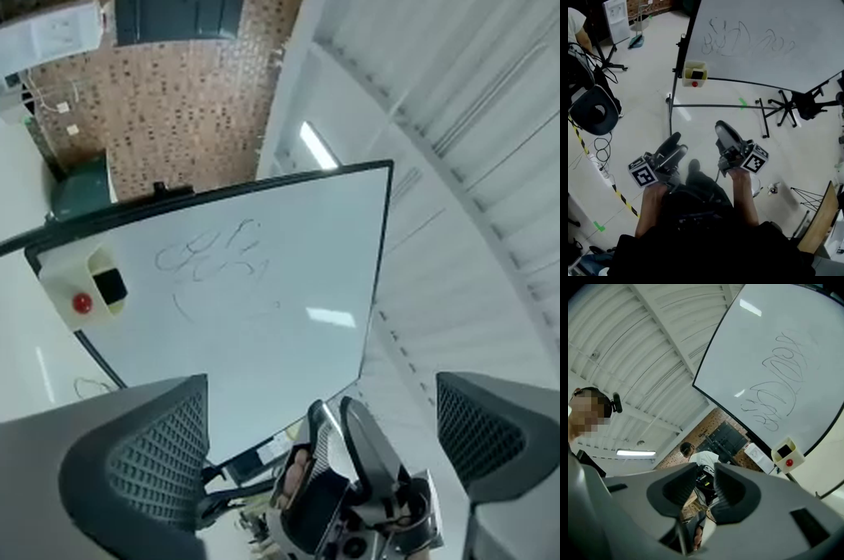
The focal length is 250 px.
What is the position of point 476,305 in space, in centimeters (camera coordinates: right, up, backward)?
(162.0, -25.9, -167.3)

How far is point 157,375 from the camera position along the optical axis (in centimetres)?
62.6

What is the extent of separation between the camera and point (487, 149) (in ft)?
3.747

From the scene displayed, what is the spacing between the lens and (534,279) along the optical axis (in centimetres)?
115.5

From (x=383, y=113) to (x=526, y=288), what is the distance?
1724mm

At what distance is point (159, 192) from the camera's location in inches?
16.21

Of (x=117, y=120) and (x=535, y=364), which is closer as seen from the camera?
(x=535, y=364)

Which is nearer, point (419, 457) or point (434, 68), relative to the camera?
point (434, 68)

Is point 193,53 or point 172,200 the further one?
point 193,53

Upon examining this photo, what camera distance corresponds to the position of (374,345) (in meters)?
3.147

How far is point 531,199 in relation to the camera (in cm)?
100.7

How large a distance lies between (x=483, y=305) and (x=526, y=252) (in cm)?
59.4

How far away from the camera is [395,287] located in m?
2.518

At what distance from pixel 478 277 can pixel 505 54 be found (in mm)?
1635

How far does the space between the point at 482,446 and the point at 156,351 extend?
0.656 m

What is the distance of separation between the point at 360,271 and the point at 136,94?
2449 millimetres

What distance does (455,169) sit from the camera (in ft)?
4.630

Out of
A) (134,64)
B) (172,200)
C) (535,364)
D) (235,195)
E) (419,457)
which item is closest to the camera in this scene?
(172,200)

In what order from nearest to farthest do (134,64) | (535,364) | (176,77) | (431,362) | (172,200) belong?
(172,200) < (535,364) < (134,64) < (176,77) < (431,362)

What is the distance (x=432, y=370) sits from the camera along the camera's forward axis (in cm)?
242.1

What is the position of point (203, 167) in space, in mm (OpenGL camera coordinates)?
(-1044, 1447, -3060)

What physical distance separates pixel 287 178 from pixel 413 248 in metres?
2.000

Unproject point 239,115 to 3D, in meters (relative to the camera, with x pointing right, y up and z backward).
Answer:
(-0.532, 1.882, -2.521)
